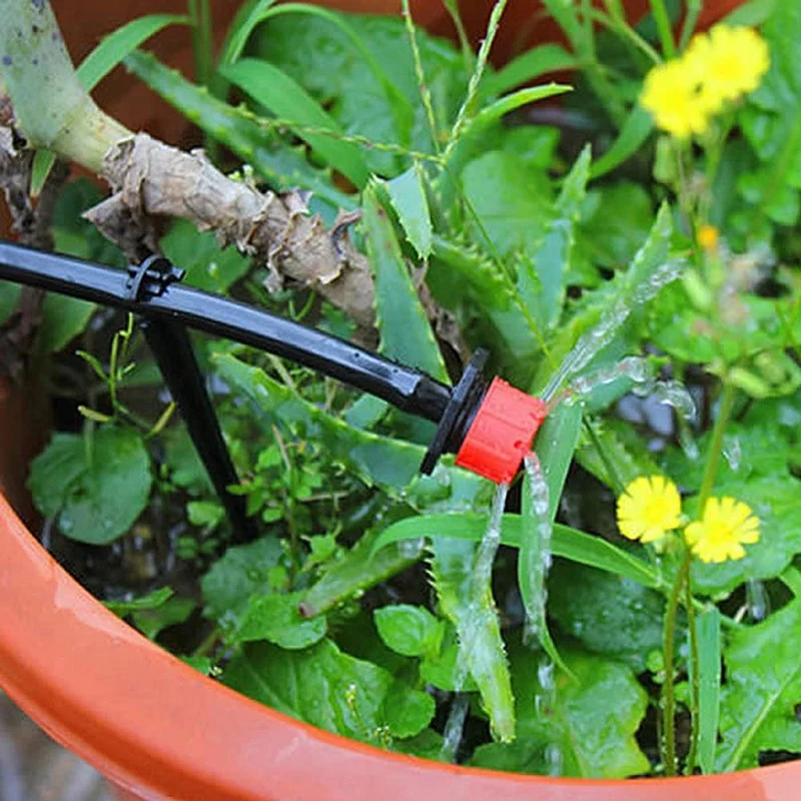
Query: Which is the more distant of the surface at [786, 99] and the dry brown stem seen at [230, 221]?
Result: The surface at [786, 99]
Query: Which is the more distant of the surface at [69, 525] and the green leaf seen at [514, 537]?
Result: The surface at [69, 525]
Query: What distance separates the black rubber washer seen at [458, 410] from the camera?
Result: 33.8 cm
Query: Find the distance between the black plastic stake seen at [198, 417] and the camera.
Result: 38.3 cm
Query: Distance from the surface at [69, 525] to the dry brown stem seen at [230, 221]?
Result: 8.9 cm
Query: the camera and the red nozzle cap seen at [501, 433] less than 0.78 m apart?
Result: Yep
